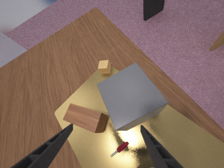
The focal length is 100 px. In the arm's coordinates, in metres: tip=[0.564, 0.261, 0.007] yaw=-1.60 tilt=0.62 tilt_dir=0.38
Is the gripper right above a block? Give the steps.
Block: at (86, 118)
Where the gripper would land if lowered vertically: (121, 128)
Error right in the image ≈ -0.067 m
Error up in the image ≈ 0.019 m
Image right, in the arm's axes = (cos(yaw), sin(yaw)) = (cos(-1.60), sin(-1.60)) = (-0.029, -1.000)
Image up, in the arm's axes = (-sin(yaw), cos(yaw)) = (1.000, -0.029)
Move = error right × image right + error up × image up = -0.067 × (-0.029, -1.000) + 0.019 × (1.000, -0.029) = (0.021, 0.066) m
Goal = tip + move = (0.564, 0.261) + (0.021, 0.066) = (0.585, 0.327) m
Distance to move = √(0.021² + 0.066²) = 0.069 m
Lined up (within 0.02 m)? 0.069 ≥ 0.02, so no
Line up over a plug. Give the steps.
Plug: at (120, 148)
Where the gripper would land if lowered vertically: (121, 128)
Error right in the image ≈ -0.001 m
Error up in the image ≈ -0.035 m
Image right, in the arm's axes = (cos(yaw), sin(yaw)) = (cos(-1.60), sin(-1.60)) = (-0.029, -1.000)
Image up, in the arm's axes = (-sin(yaw), cos(yaw)) = (1.000, -0.029)
Move = error right × image right + error up × image up = -0.001 × (-0.029, -1.000) + (-0.035) × (1.000, -0.029) = (-0.035, 0.002) m
Goal = tip + move = (0.564, 0.261) + (-0.035, 0.002) = (0.529, 0.263) m
Distance to move = √((-0.035)² + 0.002²) = 0.035 m
Lined up already (within 0.02 m)? 0.035 ≥ 0.02, so no
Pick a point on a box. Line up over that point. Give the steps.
Box: at (130, 98)
Where the gripper would land if lowered vertically: (121, 128)
Error right in the image ≈ 0.035 m
Error up in the image ≈ 0.039 m
Image right, in the arm's axes = (cos(yaw), sin(yaw)) = (cos(-1.60), sin(-1.60)) = (-0.029, -1.000)
Image up, in the arm's axes = (-sin(yaw), cos(yaw)) = (1.000, -0.029)
Move = error right × image right + error up × image up = 0.035 × (-0.029, -1.000) + 0.039 × (1.000, -0.029) = (0.038, -0.036) m
Goal = tip + move = (0.564, 0.261) + (0.038, -0.036) = (0.602, 0.225) m
Distance to move = √(0.038² + (-0.036)²) = 0.052 m
Lined up already (within 0.02 m)? 0.052 ≥ 0.02, so no
